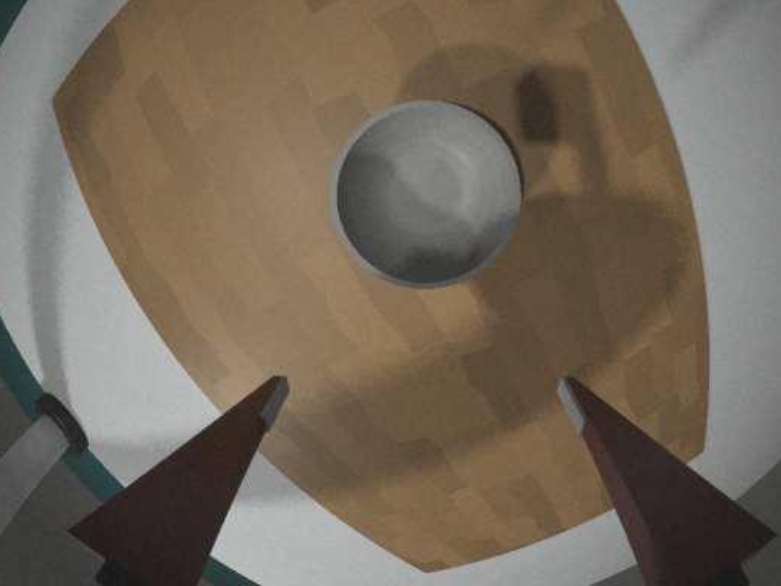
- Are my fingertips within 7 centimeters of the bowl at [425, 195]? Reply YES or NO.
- NO
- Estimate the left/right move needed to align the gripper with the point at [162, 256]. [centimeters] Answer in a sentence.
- For the fingers to line up with the point at [162, 256], the hand should shift 16.3 centimeters left.
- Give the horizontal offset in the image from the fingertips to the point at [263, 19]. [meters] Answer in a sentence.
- The left/right displacement of the point at [263, 19] relative to the tool tip is 0.084 meters left.
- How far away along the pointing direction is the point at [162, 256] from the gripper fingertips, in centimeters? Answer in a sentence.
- For the fingertips to be even with the point at [162, 256], the arm must advance 8.8 centimeters.
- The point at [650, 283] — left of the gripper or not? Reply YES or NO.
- NO
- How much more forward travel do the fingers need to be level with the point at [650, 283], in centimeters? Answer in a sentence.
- The fingertips would draw level with the point at [650, 283] after a forward move of 9.8 centimeters.
